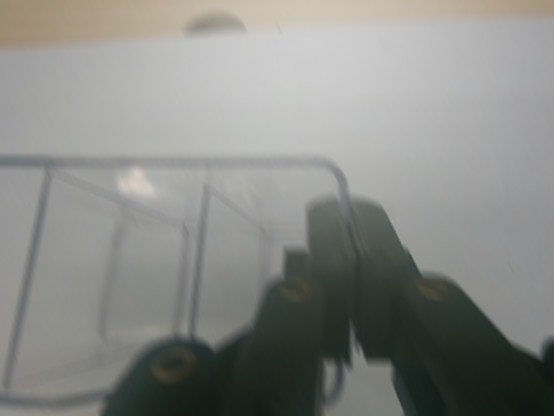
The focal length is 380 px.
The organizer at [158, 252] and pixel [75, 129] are 0.10 m apart.
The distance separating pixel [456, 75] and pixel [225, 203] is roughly 0.15 m.
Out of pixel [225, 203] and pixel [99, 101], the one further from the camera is pixel [99, 101].
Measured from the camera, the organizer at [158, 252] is 0.21 m away.
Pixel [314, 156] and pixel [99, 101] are 0.14 m apart.
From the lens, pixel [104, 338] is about 0.20 m away.
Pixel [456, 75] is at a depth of 0.21 m.
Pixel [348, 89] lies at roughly 0.22 m from the camera.
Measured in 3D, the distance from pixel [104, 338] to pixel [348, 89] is 0.19 m.
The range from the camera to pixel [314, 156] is 0.21 m.
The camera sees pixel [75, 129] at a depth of 0.24 m.
